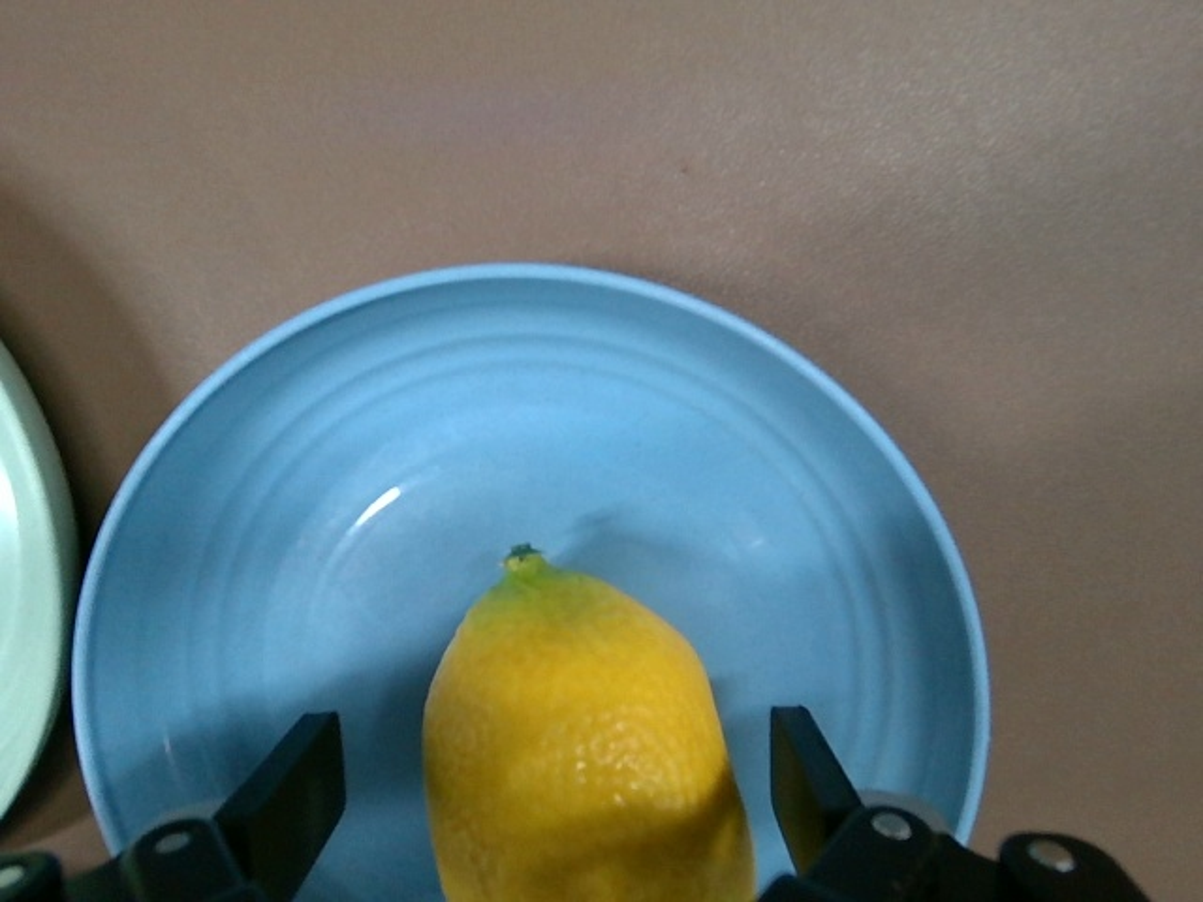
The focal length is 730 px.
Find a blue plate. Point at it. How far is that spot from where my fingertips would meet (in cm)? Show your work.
Where the fingertips would meet: at (558, 718), depth ~ 16.4 cm
Blue plate: at (247, 545), depth ~ 16.5 cm
Forward = object depth - fingertip depth = 16.5 - 16.4 = 0.1 cm
Right of the fingertips ~ -7.1 cm
Down from the fingertips ~ -3.9 cm
Straight-line distance = sqrt(forward**2 + right**2 + down**2) = sqrt(0.1**2 + (-7.1)**2 + (-3.9)**2) = 8.1 cm
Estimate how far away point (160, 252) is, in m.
0.170
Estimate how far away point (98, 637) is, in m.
0.158
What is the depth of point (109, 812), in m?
0.163
